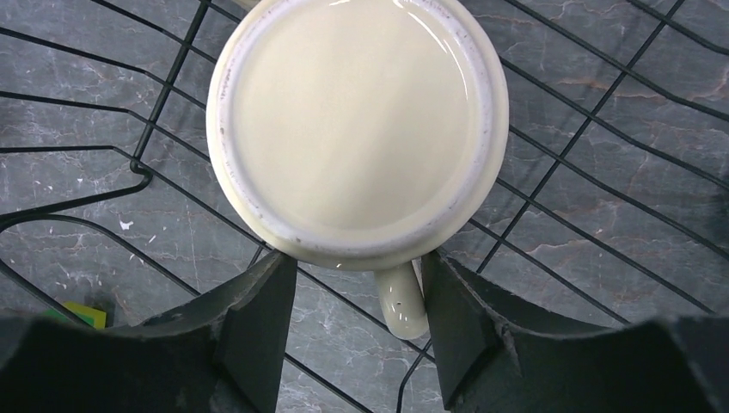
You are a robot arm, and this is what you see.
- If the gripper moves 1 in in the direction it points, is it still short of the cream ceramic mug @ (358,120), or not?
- No.
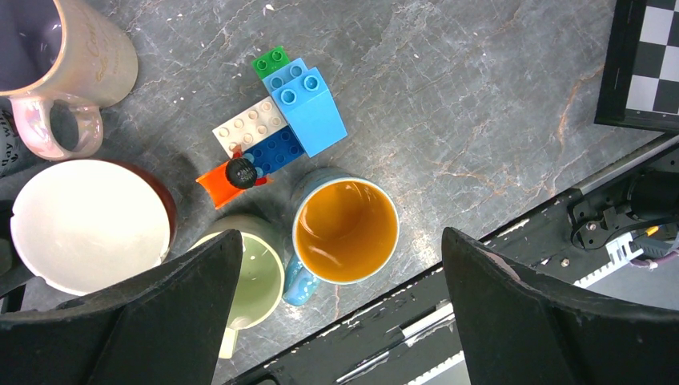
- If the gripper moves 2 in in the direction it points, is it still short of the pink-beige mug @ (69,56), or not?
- Yes.
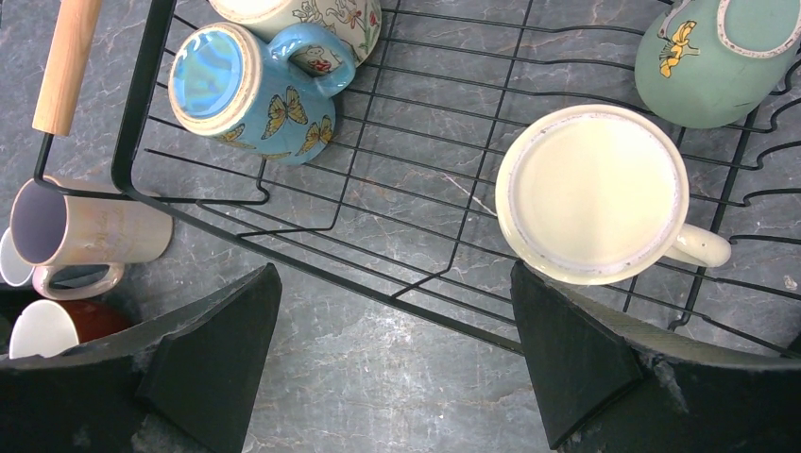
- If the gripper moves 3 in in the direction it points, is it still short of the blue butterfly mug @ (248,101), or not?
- Yes.
